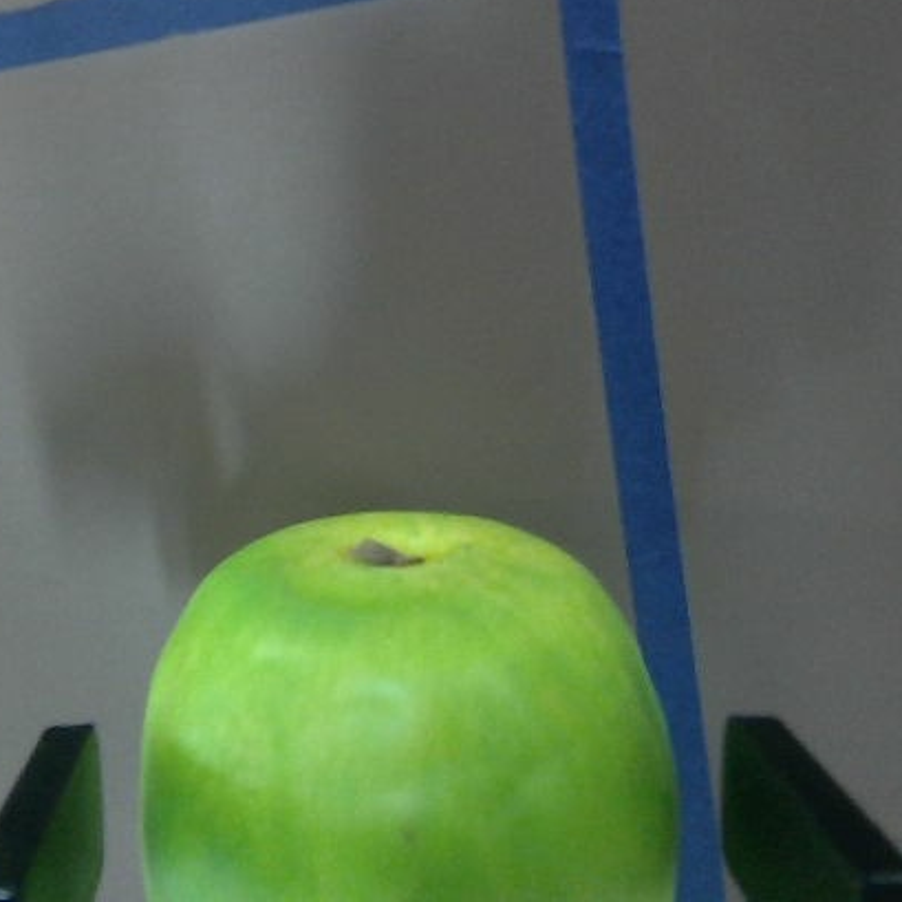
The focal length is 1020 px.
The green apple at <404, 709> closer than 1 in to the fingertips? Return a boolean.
true
